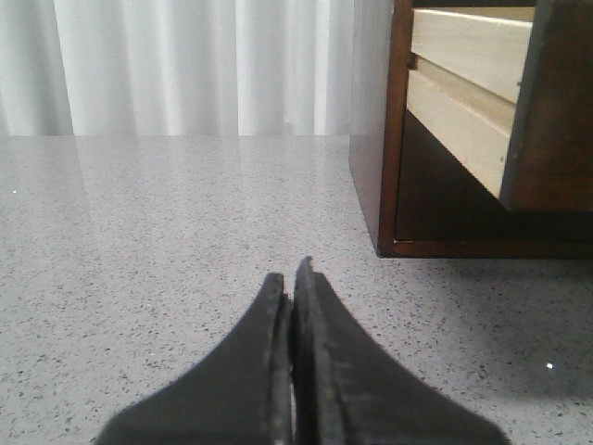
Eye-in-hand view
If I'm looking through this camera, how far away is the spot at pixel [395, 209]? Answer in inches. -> 13.3
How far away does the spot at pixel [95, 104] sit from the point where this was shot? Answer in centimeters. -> 75.2
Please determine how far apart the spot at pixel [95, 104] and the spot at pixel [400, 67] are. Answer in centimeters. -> 60.3
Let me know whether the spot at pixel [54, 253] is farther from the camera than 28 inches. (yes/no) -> no
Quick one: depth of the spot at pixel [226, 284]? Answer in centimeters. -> 31.7
